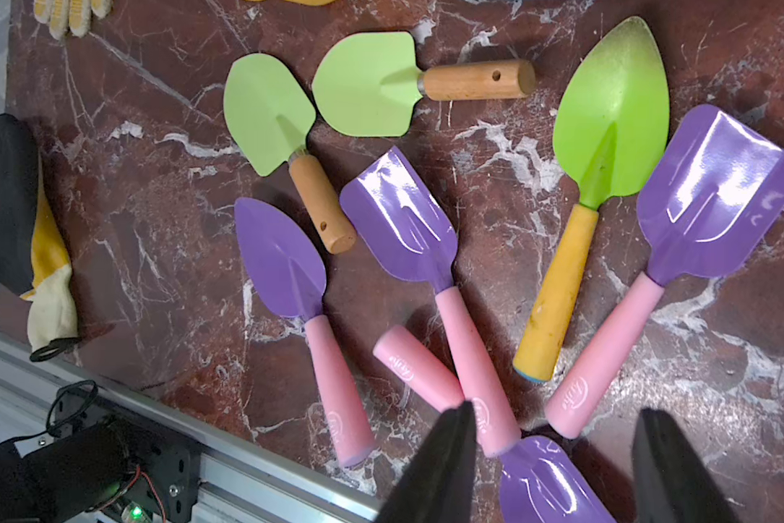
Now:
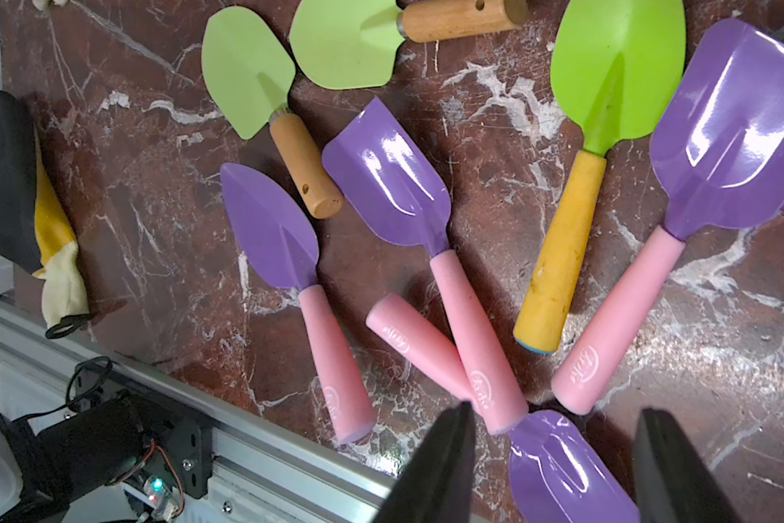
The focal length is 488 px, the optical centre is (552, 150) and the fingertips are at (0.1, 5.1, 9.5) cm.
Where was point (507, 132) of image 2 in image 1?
[511, 183]
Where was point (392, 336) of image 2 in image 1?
[397, 365]
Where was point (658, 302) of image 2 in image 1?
[639, 339]
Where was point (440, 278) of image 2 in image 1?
[444, 312]
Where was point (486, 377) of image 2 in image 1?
[485, 403]
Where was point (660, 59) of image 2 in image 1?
[647, 131]
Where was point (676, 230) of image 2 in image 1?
[657, 276]
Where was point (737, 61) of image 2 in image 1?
[711, 138]
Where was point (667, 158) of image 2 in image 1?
[651, 216]
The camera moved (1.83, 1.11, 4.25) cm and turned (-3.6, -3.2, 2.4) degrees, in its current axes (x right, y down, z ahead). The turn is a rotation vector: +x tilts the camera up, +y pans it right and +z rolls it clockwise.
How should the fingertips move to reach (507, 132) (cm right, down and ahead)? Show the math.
In image 1: (511, 183)
Lens distortion: small
Corrected for the turn = (511, 183) rotated by (3.6, 3.2, -2.4) degrees = (539, 153)
Disparity in x = 539 - 507 = 32 px
Pixels from centre = 539 - 552 = -13 px
Depth = (focal length · move right - pixels from centre · move ahead) / disparity = (488 · 1.83 - (-13) · 4.25) / 32 = (893.04 - (-55.25)) / 32 = 948.29 / 32 = 29.6 cm
Right of the camera = (x - centre x) · depth / focal length = (507 - 552) · 29.6 / 488 = -2.7 cm
Down from the camera = (y - centre y) · depth / focal length = (132 - 150) · 29.6 / 488 = -1.1 cm
From the fingertips = (right, down, depth) - fingertips = (-2.7, -1.1, 29.6) - (0.1, 5.1, 9.5) = (-2.8, -6.2, 20.1) cm
Between the fingers? no
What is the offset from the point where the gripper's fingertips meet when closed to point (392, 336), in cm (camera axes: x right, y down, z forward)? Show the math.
In image 1: (397, 365)
Lens distortion: small
Corrected for the turn = (397, 365) rotated by (3.6, 3.2, -2.4) degrees = (438, 332)
Disparity in x = 438 - 392 = 46 px
Pixels from centre = 438 - 552 = -114 px
Depth = (focal length · move right - pixels from centre · move ahead) / disparity = (488 · 1.83 - (-114) · 4.25) / 46 = (893.04 - (-484.5)) / 46 = 1377.54 / 46 = 29.9 cm
Right of the camera ≈ -9.8 cm
Down from the camera ≈ 10.6 cm
From the fingertips = (right, down, depth) - fingertips = (-9.8, 10.6, 29.9) - (0.1, 5.1, 9.5) = (-9.9, 5.5, 20.4) cm
Between the fingers? no
